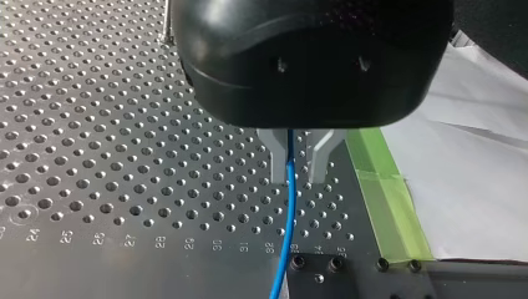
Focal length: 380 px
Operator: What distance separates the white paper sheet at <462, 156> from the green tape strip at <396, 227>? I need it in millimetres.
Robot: Roughly 172 mm
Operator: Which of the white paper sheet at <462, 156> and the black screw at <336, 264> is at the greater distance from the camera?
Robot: The white paper sheet
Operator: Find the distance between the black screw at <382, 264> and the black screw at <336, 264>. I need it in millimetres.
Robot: Roughly 43 mm
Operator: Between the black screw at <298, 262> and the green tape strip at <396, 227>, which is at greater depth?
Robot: The green tape strip
